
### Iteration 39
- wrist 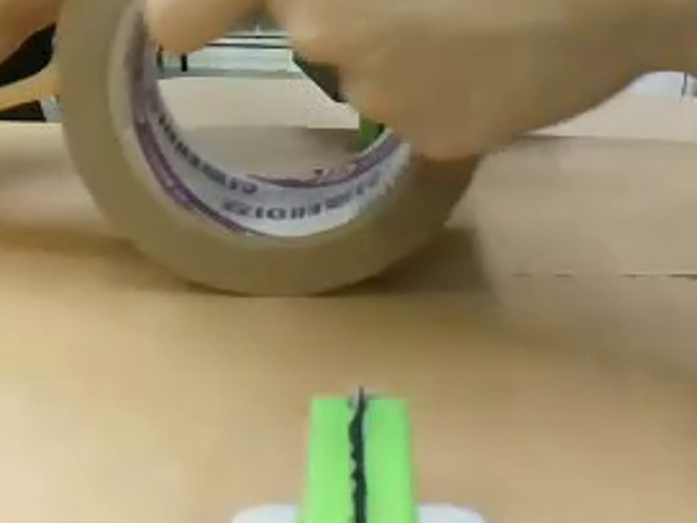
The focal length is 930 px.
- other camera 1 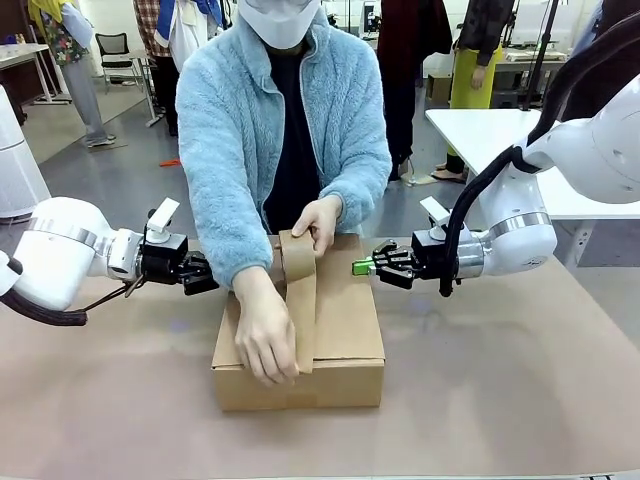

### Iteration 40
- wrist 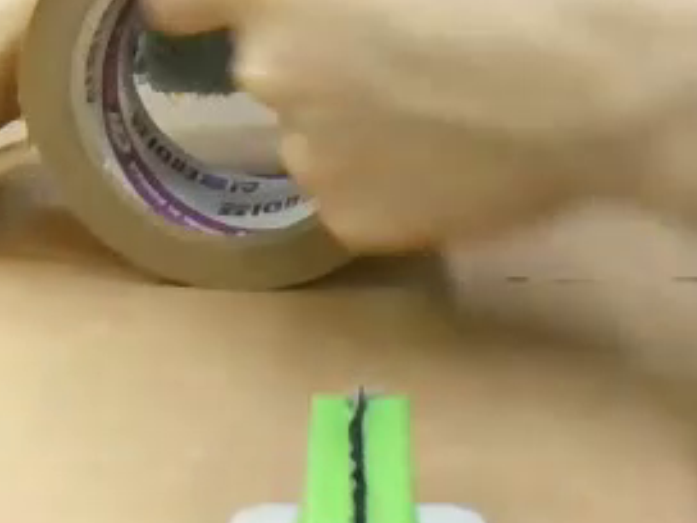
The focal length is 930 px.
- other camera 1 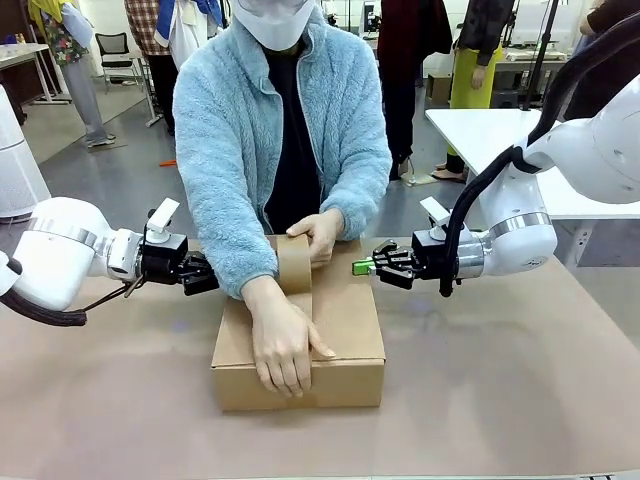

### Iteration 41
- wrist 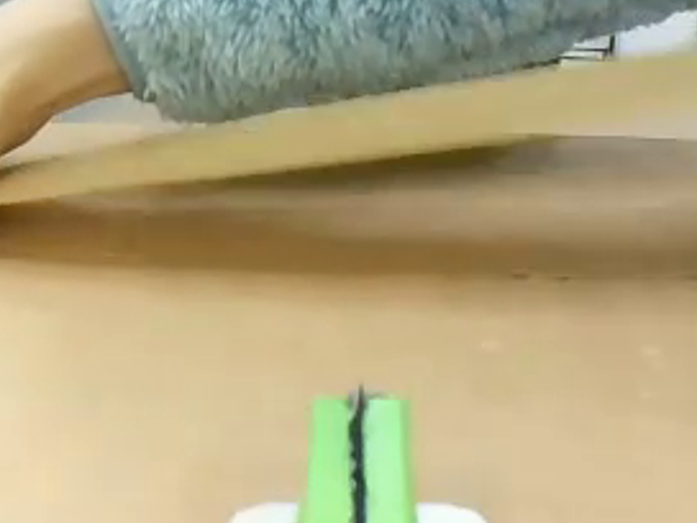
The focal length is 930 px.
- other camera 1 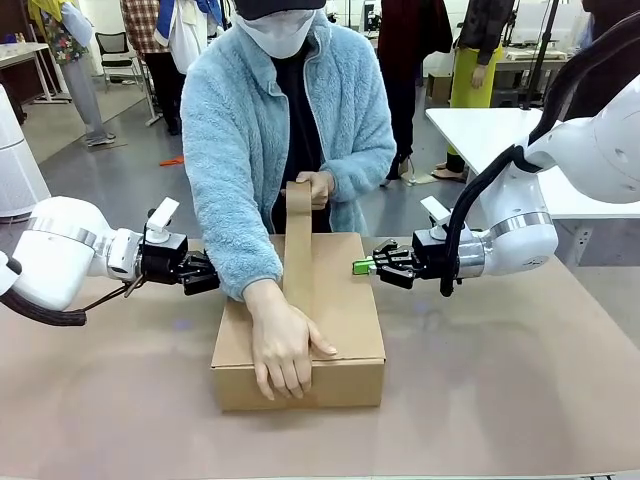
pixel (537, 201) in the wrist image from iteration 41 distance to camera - 296 mm
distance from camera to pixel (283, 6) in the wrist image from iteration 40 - 189 mm
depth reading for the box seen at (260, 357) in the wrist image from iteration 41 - 210 mm
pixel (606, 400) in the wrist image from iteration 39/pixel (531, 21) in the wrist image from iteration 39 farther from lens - Pixel (606, 400) in the wrist image from iteration 39
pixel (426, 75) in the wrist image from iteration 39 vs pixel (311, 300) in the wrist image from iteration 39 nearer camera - Pixel (426, 75) in the wrist image from iteration 39
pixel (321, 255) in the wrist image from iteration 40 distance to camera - 239 mm
